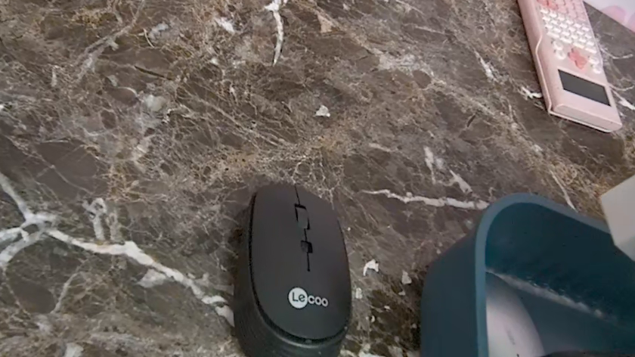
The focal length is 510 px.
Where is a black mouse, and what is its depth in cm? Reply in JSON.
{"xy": [292, 282], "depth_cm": 24.2}
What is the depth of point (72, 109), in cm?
26.7
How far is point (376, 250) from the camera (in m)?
0.307
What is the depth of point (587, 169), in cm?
42.4
